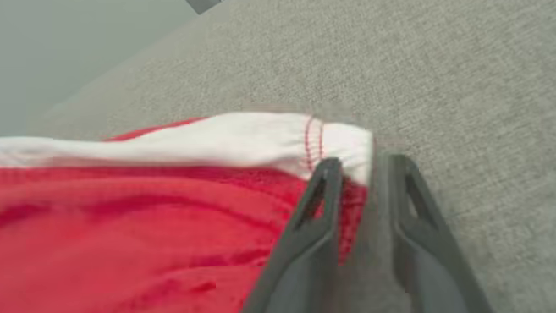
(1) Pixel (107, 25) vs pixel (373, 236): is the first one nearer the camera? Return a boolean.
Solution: False
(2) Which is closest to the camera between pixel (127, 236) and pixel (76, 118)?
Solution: Pixel (127, 236)
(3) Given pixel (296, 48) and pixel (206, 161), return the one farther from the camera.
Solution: Pixel (296, 48)
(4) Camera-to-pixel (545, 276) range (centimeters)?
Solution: 8.0 cm
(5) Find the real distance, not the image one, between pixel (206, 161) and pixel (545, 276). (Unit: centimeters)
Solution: 9.9 cm
